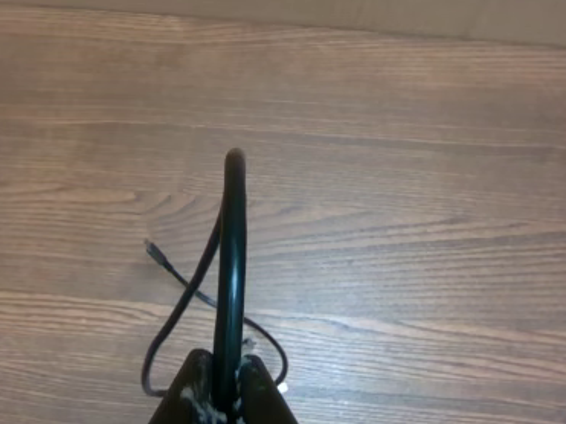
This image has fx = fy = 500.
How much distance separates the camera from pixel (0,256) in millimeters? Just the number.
502
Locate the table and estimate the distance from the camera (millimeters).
(476,156), 618 mm
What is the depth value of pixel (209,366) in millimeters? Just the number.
84
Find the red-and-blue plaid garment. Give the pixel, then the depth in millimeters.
Not in this picture
